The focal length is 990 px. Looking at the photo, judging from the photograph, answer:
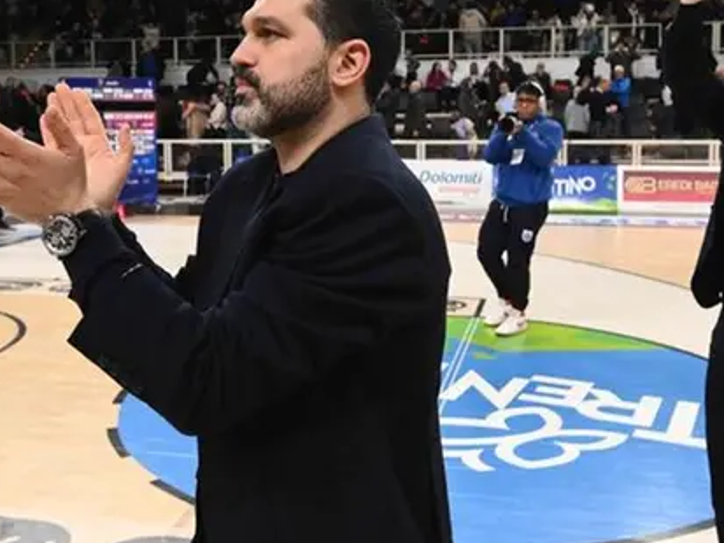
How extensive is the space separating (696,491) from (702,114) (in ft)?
6.05

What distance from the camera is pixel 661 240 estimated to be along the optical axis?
12454mm

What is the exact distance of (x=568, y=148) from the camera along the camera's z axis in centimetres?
1561

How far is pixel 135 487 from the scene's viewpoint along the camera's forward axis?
4433 millimetres

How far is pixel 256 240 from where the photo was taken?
4.90 ft

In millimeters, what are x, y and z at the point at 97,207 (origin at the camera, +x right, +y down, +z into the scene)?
(-386, -94, 1442)

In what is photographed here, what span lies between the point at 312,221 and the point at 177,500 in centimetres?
310

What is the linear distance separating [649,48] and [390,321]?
19.2 m

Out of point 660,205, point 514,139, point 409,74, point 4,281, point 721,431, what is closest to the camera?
point 721,431

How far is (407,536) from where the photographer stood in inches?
61.3

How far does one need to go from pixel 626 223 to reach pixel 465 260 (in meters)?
4.36

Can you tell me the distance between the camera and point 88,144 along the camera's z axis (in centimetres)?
149

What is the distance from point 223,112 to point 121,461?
14.0 metres

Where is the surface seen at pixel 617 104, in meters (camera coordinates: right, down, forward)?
(4.41, -2.88, 16.84)

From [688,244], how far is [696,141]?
4041 mm

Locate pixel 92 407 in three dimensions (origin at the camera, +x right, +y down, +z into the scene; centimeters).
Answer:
(-154, 77, 570)

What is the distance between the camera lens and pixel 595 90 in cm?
1675

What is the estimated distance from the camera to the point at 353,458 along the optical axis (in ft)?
5.00

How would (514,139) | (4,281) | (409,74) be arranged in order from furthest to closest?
(409,74) > (4,281) > (514,139)

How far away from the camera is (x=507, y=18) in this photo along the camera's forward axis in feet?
70.0

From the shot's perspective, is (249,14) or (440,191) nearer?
(249,14)

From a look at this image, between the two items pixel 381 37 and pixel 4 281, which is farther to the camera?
pixel 4 281

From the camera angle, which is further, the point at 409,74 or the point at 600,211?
the point at 409,74
